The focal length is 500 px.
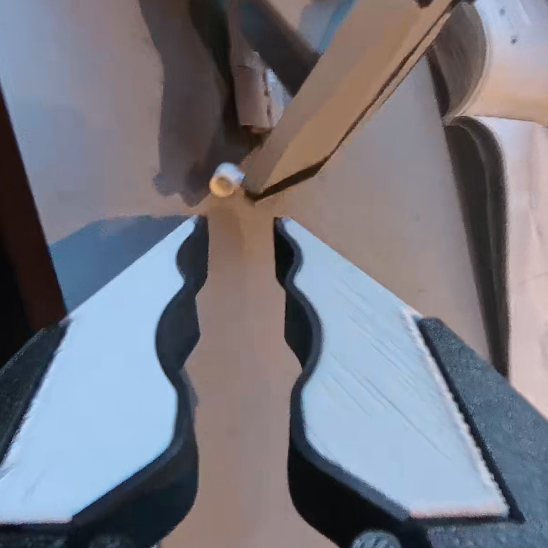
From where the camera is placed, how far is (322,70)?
5.40 inches

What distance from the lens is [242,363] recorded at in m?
0.186

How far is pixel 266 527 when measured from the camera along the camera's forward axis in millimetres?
182

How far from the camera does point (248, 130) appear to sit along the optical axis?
207 millimetres

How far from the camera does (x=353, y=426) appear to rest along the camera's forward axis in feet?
0.249

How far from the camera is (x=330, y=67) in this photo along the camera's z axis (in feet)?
0.448

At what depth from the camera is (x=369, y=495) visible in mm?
67

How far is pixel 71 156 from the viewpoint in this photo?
0.151 meters

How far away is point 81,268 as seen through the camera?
0.485ft
